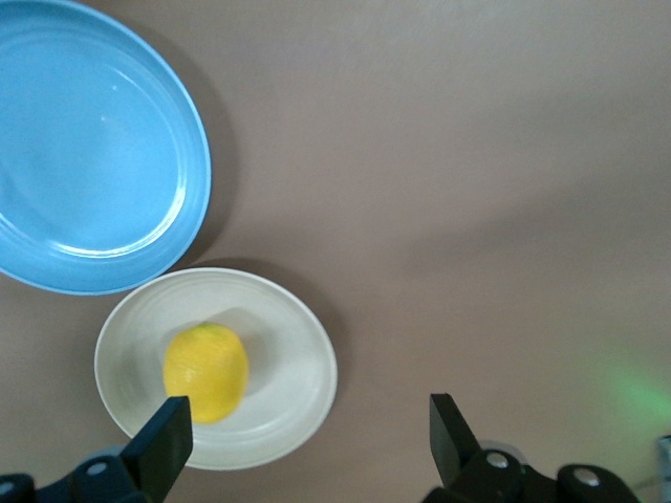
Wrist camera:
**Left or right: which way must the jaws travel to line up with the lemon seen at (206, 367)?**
Left.

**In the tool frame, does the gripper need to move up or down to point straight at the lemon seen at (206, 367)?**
Down.

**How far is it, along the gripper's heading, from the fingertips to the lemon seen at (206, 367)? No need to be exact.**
About 13 cm.

